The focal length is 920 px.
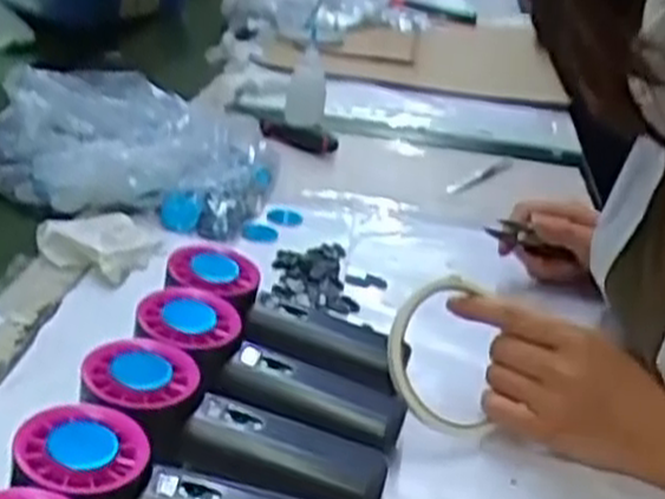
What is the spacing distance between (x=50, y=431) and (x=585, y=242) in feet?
1.381

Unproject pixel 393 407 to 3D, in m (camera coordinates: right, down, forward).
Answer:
(0.033, 0.085, 0.493)

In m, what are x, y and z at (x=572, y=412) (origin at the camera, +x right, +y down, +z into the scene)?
(0.129, 0.087, 0.495)

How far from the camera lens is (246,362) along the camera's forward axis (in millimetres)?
501

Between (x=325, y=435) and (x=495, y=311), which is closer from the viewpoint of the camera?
(x=325, y=435)

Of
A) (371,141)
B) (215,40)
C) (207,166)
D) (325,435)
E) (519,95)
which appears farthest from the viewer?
(215,40)

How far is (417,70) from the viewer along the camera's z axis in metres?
1.258

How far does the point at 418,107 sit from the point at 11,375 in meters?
0.752

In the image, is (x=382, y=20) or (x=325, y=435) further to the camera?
(x=382, y=20)

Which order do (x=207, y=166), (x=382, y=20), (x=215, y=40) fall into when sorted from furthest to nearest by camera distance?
(x=382, y=20), (x=215, y=40), (x=207, y=166)

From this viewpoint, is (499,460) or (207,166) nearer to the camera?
(499,460)

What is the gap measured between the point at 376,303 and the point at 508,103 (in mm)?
570

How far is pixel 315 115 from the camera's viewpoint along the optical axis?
100.8 cm

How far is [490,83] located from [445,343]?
2.115ft

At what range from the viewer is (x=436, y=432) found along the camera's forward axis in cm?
51.3

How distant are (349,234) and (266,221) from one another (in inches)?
2.72

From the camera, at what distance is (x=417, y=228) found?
73.6 centimetres

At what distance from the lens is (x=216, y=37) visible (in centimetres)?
127.4

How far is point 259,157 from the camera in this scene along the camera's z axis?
0.828 m

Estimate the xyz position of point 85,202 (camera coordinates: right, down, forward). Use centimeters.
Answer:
(-19.0, -3.6, 70.6)

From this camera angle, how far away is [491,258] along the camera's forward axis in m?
0.714

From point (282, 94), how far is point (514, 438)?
0.594 m

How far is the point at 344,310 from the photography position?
63.8 centimetres
